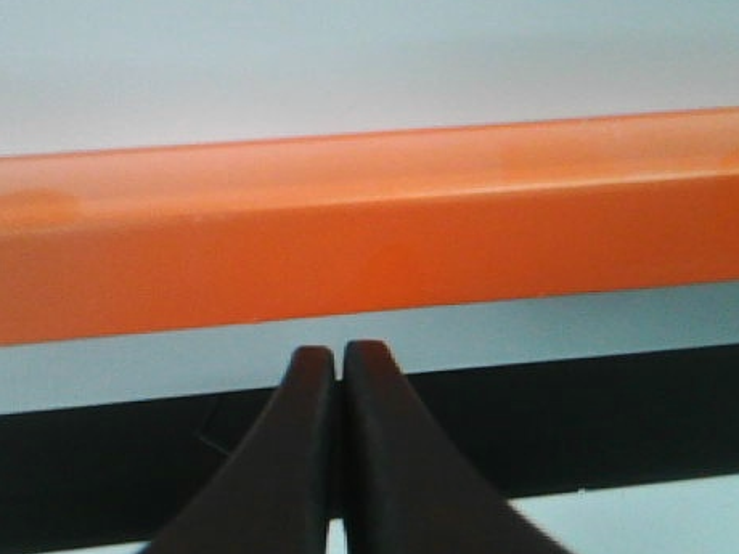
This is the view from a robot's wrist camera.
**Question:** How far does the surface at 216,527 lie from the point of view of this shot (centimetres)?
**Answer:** Its depth is about 7 centimetres.

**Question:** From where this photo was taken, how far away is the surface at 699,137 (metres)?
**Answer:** Around 0.15 metres.

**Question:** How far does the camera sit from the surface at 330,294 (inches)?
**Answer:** Somewhere near 5 inches.

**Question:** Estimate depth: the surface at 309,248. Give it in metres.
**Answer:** The surface at 309,248 sits about 0.13 metres away.

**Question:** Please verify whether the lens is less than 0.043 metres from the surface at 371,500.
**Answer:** no

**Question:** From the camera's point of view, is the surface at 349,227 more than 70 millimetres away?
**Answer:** yes

